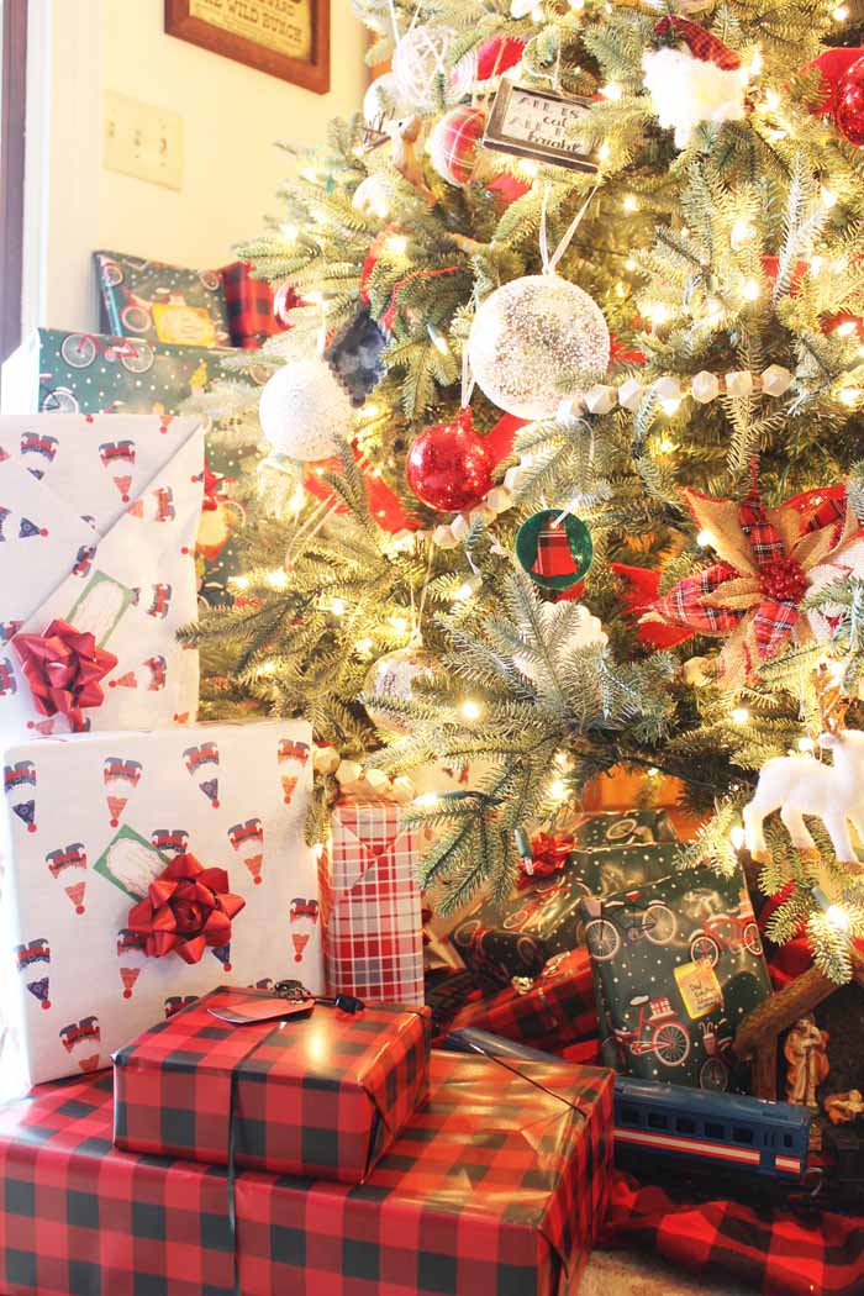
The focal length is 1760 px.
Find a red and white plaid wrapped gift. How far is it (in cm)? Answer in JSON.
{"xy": [372, 905], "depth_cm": 146.9}
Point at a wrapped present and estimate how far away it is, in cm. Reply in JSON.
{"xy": [272, 1085], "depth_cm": 116.3}
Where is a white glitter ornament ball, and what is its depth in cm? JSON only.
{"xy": [535, 342], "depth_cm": 136.2}
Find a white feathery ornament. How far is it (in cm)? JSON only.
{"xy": [693, 79], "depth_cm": 134.9}
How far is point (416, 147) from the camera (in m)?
1.598
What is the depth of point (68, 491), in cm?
146.2
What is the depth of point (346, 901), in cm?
146.8
